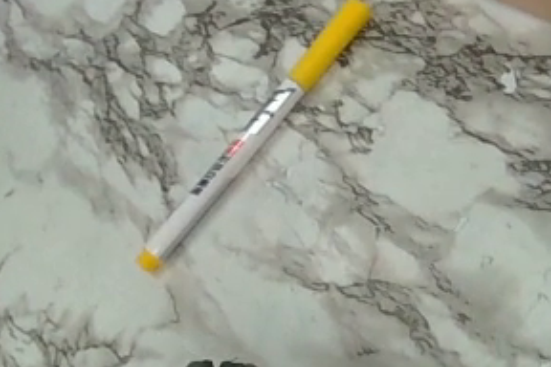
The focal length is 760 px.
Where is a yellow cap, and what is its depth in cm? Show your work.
Position in the image: (354, 12)
Opposite edges: (296, 83), (364, 2)
Apparent size = √((364 - 296)² + (83 - 2)²) = 106 px
Physical size ≈ 4.2 cm
Depth = focal length · physical size / apparent size = 760 · 4.2 / 106 = 30.1 cm
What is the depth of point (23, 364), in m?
0.344
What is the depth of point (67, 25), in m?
0.393
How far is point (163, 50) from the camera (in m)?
0.358
